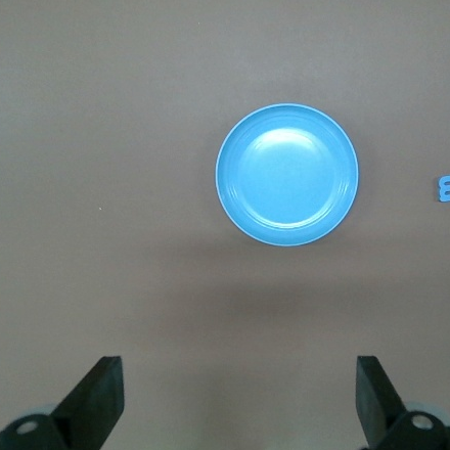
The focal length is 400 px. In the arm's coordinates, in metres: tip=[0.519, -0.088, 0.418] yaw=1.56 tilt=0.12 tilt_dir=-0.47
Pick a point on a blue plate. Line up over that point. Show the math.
Blue plate: at (286, 169)
Spot straight below the gripper: (274, 201)
Error right in the image ≈ 0.018 m
Error up in the image ≈ 0.045 m
Image right, in the arm's axes = (cos(yaw), sin(yaw)) = (cos(1.56), sin(1.56)) = (0.011, 1.000)
Image up, in the arm's axes = (-sin(yaw), cos(yaw)) = (-1.000, 0.011)
Move = error right * image right + error up * image up = 0.018 * (0.011, 1.000) + 0.045 * (-1.000, 0.011) = (-0.045, 0.018) m
Goal = tip + move = (0.519, -0.088) + (-0.045, 0.018) = (0.474, -0.070) m
Distance to move = sqrt((-0.045)^2 + 0.018^2) = 0.048 m
Lined up already (within 0.02 m)? 0.048 >= 0.02, so no
